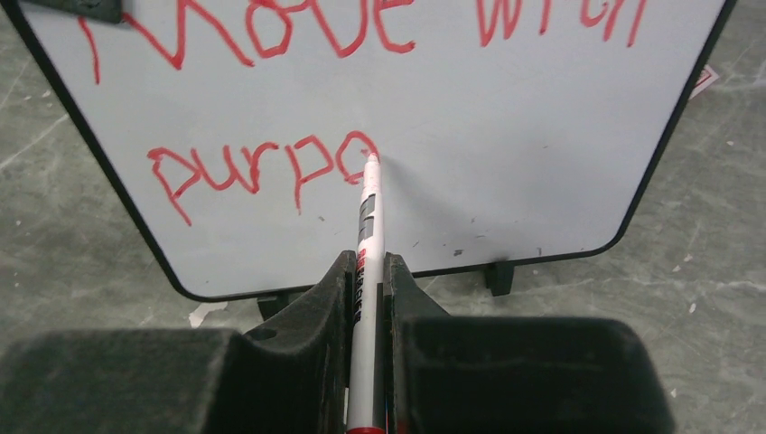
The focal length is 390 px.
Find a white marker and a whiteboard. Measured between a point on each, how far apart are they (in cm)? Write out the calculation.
White marker: at (370, 380), depth ≈ 9.8 cm
Whiteboard: at (238, 97), depth ≈ 17.8 cm
Gap in the image plane ≈ 11.5 cm
Depth gap = 17.8 − 9.8 = 8.0 cm
Distance = √(gap in the image plane² + depth gap²) = √(11.5² + 8.0²) = 14.0 cm
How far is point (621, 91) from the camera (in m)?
0.198
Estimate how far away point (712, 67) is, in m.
0.356
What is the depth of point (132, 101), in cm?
17.3
